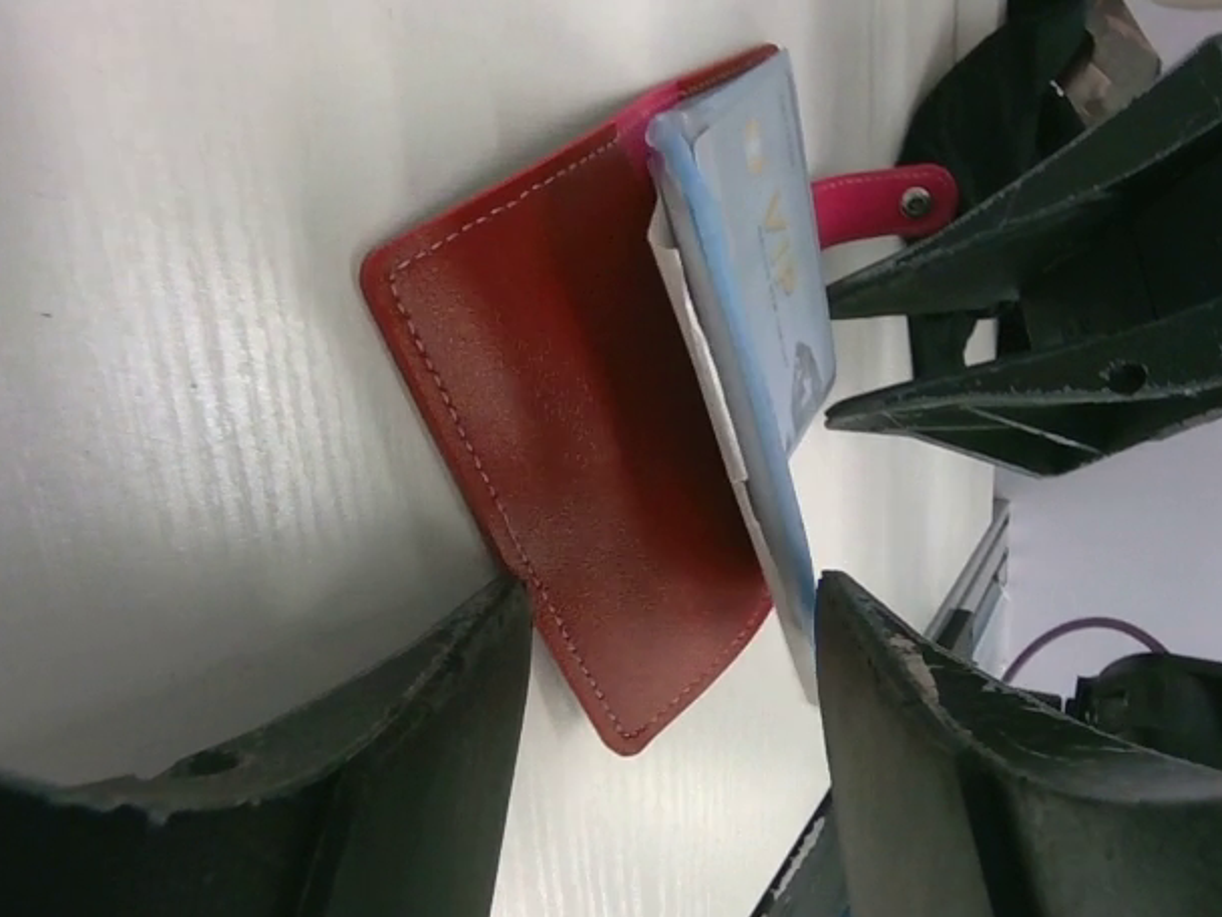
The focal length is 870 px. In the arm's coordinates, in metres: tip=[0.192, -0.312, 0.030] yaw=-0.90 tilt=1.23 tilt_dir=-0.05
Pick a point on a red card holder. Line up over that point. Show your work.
Red card holder: pixel (513, 292)
Going straight down, the gripper lands at: (583, 584)
Offset right in the image ≈ -0.018 m
Offset up in the image ≈ 0.050 m
Image right, in the arm's axes = (cos(yaw), sin(yaw)) = (cos(-0.90), sin(-0.90)) = (0.622, -0.783)
Image up, in the arm's axes = (-sin(yaw), cos(yaw)) = (0.783, 0.622)
Move = offset right · image right + offset up · image up = -0.018 · (0.622, -0.783) + 0.050 · (0.783, 0.622) = (0.028, 0.045) m
New position = tip + move = (0.192, -0.312) + (0.028, 0.045) = (0.220, -0.267) m
Distance to move = √(0.028² + 0.045²) = 0.053 m
Lined up already (within 0.02 m)? 0.053 ≥ 0.02, so no
